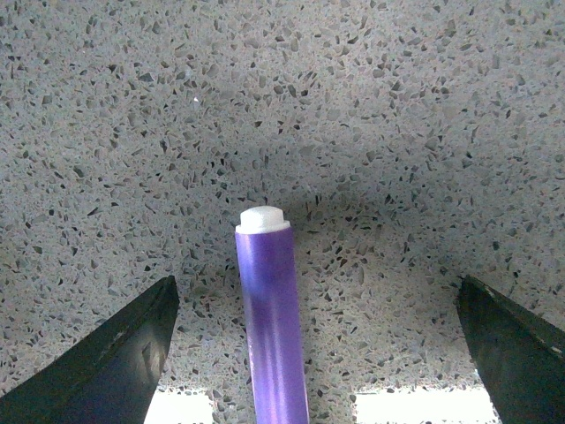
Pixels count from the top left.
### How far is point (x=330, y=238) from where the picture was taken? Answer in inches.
4.0 inches

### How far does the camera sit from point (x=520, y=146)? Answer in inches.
3.9 inches

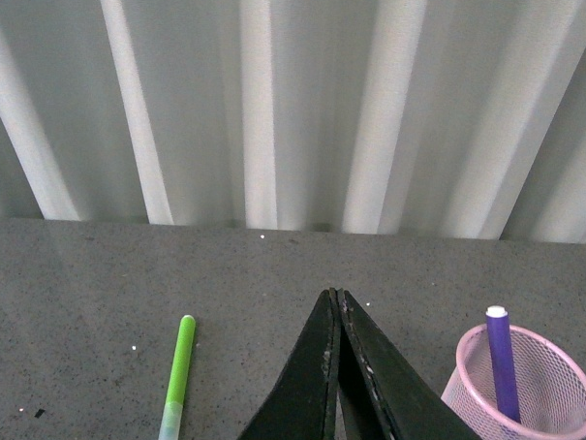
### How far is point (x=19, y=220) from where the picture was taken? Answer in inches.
22.2 inches

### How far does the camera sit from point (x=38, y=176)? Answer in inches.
20.5 inches

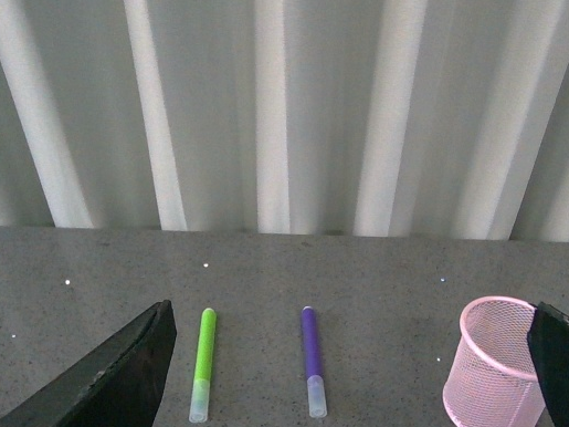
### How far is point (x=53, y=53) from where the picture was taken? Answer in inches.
21.4 inches

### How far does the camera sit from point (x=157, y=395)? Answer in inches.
3.6 inches

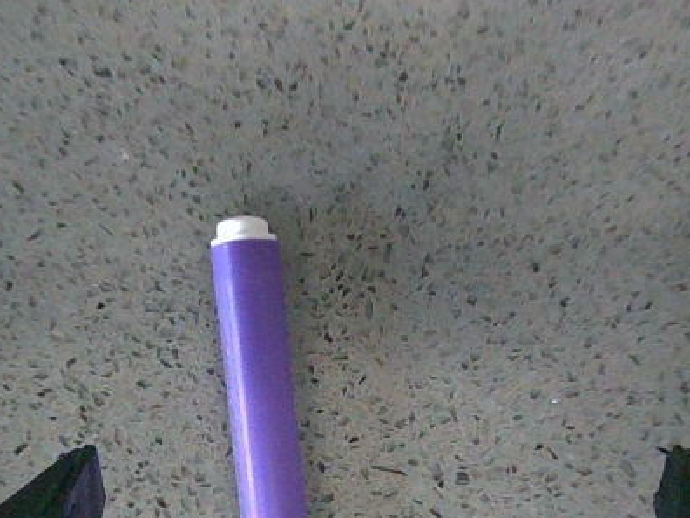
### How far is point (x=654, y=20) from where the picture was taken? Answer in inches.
6.8 inches

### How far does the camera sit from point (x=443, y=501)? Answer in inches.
6.3 inches

